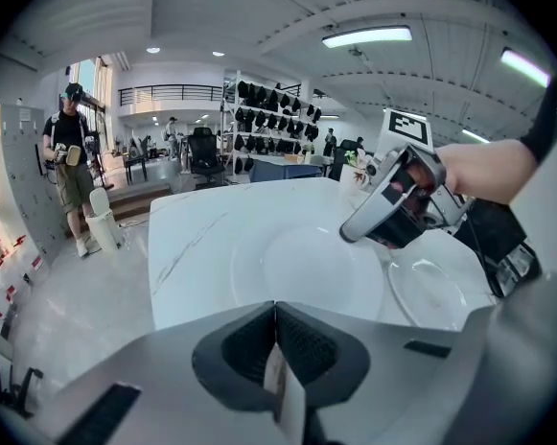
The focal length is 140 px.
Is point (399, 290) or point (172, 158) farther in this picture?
point (172, 158)

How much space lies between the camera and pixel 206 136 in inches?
88.01

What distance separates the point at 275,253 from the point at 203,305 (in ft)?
0.35

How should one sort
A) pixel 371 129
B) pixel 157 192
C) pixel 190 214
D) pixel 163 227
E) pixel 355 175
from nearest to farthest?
pixel 163 227
pixel 190 214
pixel 355 175
pixel 157 192
pixel 371 129

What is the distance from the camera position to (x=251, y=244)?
199 millimetres

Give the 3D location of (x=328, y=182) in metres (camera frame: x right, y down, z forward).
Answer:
(0.212, -0.171, 0.592)

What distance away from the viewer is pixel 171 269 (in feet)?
0.45

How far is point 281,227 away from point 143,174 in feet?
11.57

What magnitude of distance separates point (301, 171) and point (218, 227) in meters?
1.75

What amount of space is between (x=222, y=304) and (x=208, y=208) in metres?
0.21

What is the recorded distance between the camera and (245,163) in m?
2.37

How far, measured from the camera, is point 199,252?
0.553 feet

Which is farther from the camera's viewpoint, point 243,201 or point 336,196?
point 336,196

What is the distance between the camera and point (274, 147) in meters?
2.65

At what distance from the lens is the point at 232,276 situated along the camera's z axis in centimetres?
14.6

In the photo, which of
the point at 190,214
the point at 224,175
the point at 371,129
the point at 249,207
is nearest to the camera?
the point at 190,214

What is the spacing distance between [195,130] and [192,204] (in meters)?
2.73

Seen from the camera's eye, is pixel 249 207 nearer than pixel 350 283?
No

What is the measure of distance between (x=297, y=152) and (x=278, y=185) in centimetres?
296.7

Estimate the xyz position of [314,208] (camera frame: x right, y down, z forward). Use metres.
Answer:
(0.085, -0.033, 0.334)

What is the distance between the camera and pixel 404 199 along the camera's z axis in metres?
0.13

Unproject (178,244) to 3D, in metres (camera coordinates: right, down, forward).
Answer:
(-0.139, 0.029, 0.175)

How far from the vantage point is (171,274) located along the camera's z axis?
0.13 meters
